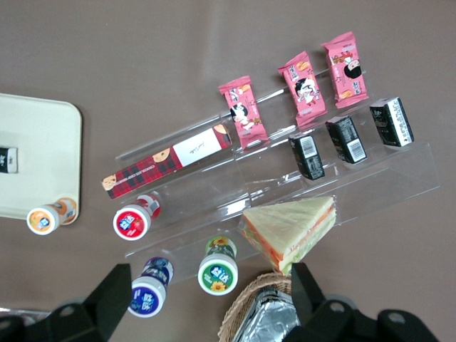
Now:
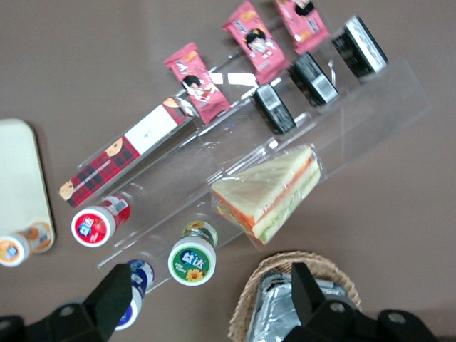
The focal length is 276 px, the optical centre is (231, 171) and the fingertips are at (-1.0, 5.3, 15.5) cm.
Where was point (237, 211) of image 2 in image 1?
[267, 243]
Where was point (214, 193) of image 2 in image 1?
[245, 219]
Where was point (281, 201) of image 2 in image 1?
[304, 242]
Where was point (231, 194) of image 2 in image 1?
[262, 226]
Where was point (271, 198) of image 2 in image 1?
[297, 240]
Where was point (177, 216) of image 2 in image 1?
[204, 227]
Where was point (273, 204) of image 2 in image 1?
[298, 245]
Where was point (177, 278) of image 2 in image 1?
[203, 285]
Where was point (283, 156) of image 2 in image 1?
[309, 200]
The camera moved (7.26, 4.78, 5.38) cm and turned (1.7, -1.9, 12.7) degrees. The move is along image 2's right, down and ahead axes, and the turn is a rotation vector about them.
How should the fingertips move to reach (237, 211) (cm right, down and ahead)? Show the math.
Match in image 1: (267, 243)
Lens distortion: small
With the camera's turn undone = (267, 243) rotated by (-1.7, 1.9, -12.7) degrees = (293, 241)
Parallax in x = 293 - 237 = 56 px
Pixels from centre = 293 - 231 = 62 px
Depth = (focal length × move right - pixels from centre × move ahead) / parallax = (276 × 7.26 - 62 × 5.38) / 56 = (2003.76 - 333.56) / 56 = 1670.2 / 56 = 29.8 cm
Right of the camera = (x - centre x) × depth / focal length = (237 - 231) × 29.8 / 276 = 0.6 cm
Down from the camera = (y - centre y) × depth / focal length = (211 - 171) × 29.8 / 276 = 4.3 cm
From the fingertips = (right, down, depth) - fingertips = (0.6, 4.3, 29.8) - (-1.0, 5.3, 15.5) = (1.6, -1.0, 14.3) cm
Is that point where the fingertips would close? no
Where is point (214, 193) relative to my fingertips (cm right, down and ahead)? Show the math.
Match in image 1: (245, 219)
Lens distortion: small
With the camera's turn undone = (245, 219) rotated by (-1.7, 1.9, -12.7) degrees = (265, 222)
Parallax in x = 265 - 214 = 51 px
Pixels from centre = 265 - 231 = 34 px
Depth = (focal length × move right - pixels from centre × move ahead) / parallax = (276 × 7.26 - 34 × 5.38) / 51 = (2003.76 - 182.92) / 51 = 1820.84 / 51 = 35.7 cm
Right of the camera = (x - centre x) × depth / focal length = (214 - 231) × 35.7 / 276 = -2.2 cm
Down from the camera = (y - centre y) × depth / focal length = (193 - 171) × 35.7 / 276 = 2.8 cm
From the fingertips = (right, down, depth) - fingertips = (-2.2, 2.8, 35.7) - (-1.0, 5.3, 15.5) = (-1.2, -2.5, 20.2) cm
Is that point where the fingertips would close? no
